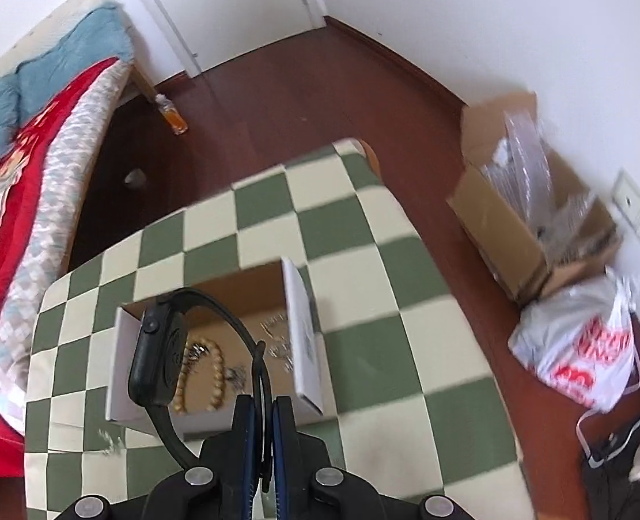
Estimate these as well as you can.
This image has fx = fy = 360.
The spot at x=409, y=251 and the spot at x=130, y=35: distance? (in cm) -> ~220.7 cm
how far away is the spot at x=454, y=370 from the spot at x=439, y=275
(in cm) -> ~9.5 cm
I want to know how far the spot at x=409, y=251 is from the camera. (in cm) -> ~35.8 cm
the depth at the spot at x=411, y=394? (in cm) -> ~27.7 cm
